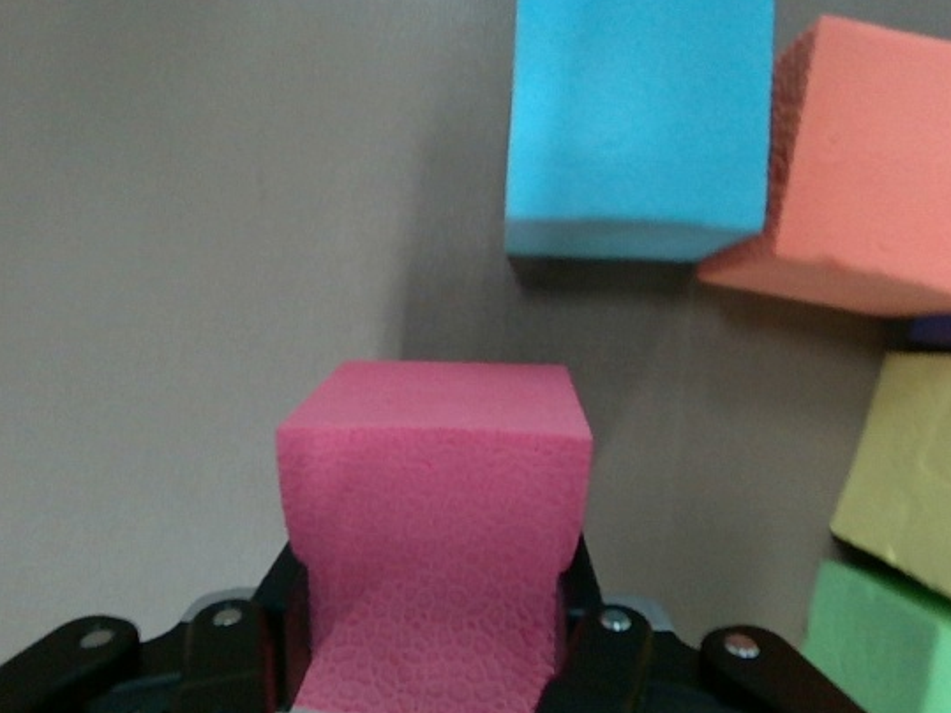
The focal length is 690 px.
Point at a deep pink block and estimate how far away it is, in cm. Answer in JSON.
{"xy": [434, 477], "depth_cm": 12.4}
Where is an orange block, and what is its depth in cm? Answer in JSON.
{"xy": [906, 186], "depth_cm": 15.9}
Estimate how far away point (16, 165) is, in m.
0.224
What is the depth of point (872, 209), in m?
0.159
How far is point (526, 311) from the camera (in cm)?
22.0
